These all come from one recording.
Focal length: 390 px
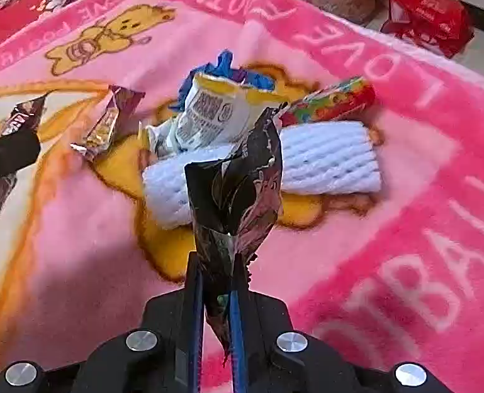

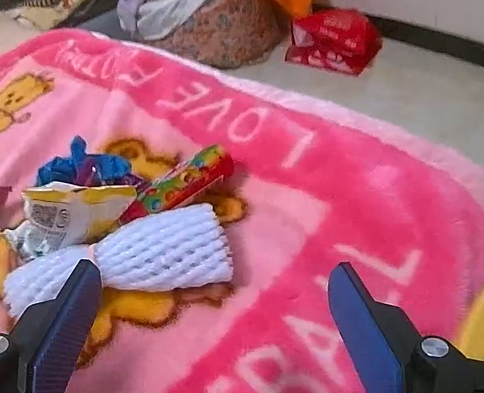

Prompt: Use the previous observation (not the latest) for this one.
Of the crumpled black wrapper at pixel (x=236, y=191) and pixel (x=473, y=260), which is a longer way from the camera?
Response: When the crumpled black wrapper at pixel (x=236, y=191) and pixel (x=473, y=260) are compared by camera distance, the farther is pixel (x=473, y=260).

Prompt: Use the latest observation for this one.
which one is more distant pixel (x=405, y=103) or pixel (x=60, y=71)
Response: Measured from the camera, the farther of pixel (x=405, y=103) and pixel (x=60, y=71) is pixel (x=405, y=103).

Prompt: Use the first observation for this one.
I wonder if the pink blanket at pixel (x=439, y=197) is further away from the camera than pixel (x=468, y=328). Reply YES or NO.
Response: YES

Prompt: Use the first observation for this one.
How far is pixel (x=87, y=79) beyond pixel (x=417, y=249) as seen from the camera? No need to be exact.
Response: Seen from the camera, pixel (x=87, y=79) lies further off than pixel (x=417, y=249) by about 22 cm.

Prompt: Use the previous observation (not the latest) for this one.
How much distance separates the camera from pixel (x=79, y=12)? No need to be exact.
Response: From where the picture was taken, pixel (x=79, y=12) is about 66 cm away.

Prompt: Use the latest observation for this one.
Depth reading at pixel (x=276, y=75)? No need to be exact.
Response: The scene depth at pixel (x=276, y=75) is 137 cm.

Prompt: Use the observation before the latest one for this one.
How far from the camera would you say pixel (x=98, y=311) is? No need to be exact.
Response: Looking through the camera, pixel (x=98, y=311) is about 21 cm away.

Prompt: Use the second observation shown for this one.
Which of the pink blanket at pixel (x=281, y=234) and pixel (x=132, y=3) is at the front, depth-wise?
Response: Measured from the camera, the closer of the pink blanket at pixel (x=281, y=234) and pixel (x=132, y=3) is the pink blanket at pixel (x=281, y=234).

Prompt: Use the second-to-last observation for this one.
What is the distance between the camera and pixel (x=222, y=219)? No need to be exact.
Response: The camera sees pixel (x=222, y=219) at a depth of 11 cm.

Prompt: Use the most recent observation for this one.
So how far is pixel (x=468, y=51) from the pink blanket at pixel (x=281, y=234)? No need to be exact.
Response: Going straight from pixel (x=468, y=51) to the pink blanket at pixel (x=281, y=234) covers 137 cm.

